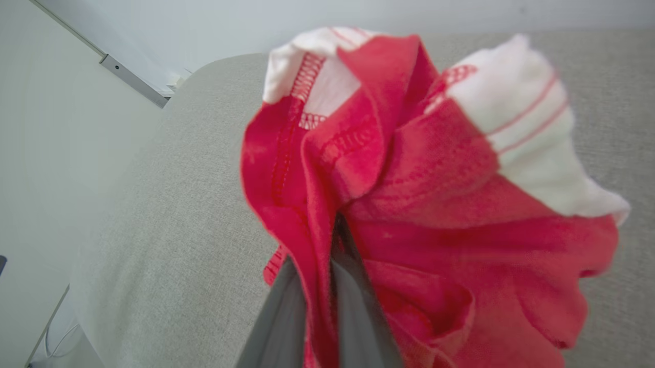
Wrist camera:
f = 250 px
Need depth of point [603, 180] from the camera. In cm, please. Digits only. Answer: 12.4
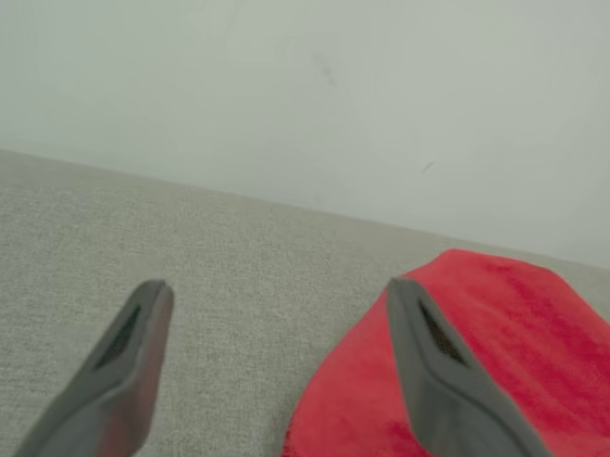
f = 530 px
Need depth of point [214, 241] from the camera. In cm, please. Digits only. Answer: 34.1
